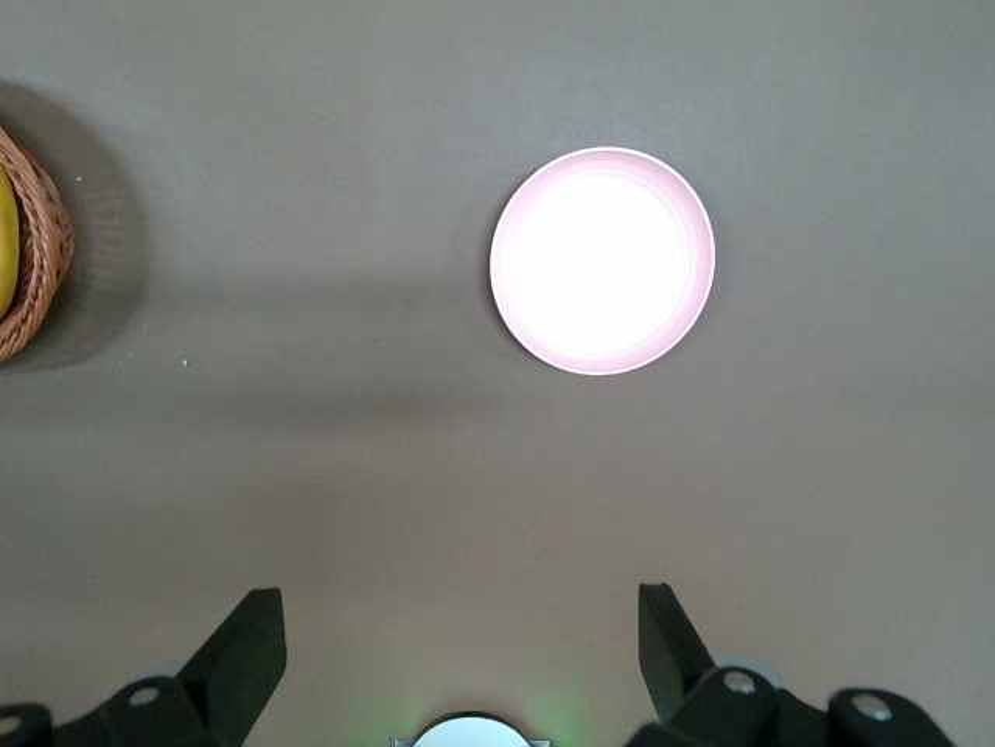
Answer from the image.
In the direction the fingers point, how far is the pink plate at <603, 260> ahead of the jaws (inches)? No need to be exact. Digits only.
16
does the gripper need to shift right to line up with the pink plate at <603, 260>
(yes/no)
Yes
